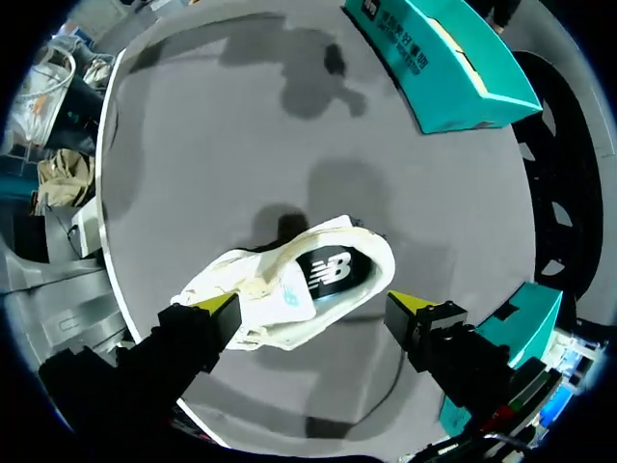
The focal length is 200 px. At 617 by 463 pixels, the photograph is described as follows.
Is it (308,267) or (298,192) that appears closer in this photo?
(308,267)

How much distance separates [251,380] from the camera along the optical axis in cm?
26.6

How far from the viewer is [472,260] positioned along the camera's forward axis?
283mm

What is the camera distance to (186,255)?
10.24 inches

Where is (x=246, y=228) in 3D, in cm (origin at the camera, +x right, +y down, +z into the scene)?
(-8.9, 0.8, 26.5)

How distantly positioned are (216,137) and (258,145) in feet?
0.230

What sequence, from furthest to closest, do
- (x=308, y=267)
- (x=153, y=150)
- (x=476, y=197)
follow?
1. (x=476, y=197)
2. (x=153, y=150)
3. (x=308, y=267)

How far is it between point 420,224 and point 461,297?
0.570 feet

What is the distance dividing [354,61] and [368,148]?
17.4cm

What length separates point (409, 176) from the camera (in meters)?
0.276

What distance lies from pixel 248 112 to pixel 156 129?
0.179 metres

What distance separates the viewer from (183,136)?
25.8cm

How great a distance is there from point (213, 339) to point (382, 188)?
26.5cm

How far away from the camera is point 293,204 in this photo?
268mm

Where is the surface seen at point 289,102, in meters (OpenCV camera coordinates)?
(-0.035, -0.177, 0.266)

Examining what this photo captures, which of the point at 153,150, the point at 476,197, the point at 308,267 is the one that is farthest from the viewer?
the point at 476,197

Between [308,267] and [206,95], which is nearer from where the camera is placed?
[308,267]

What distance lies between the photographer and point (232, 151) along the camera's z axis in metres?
0.263

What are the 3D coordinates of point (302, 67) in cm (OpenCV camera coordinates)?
(-1.8, -25.5, 26.6)

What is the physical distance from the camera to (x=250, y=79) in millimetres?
262

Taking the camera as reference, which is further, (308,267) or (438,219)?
(438,219)

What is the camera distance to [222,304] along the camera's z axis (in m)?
0.089

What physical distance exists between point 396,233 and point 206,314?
262mm
